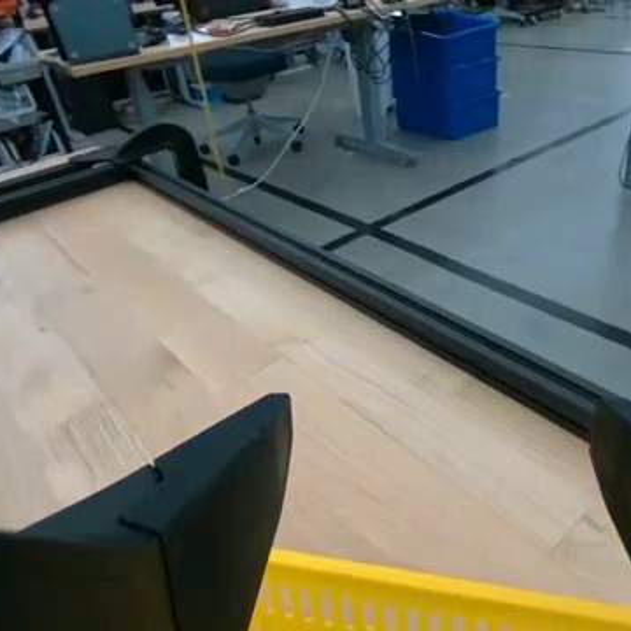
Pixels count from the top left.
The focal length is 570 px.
Input: Gripper-to-yellow tray at [323, 593] alignment offset, please. Give it in cm.
Output: Approximately 2.9cm to the left and 8.7cm down.
Input: Looking down the gripper's axis, how far ahead of the tips is the yellow tray at [323, 593]? Give it in cm.
Output: Approximately 4.2cm.
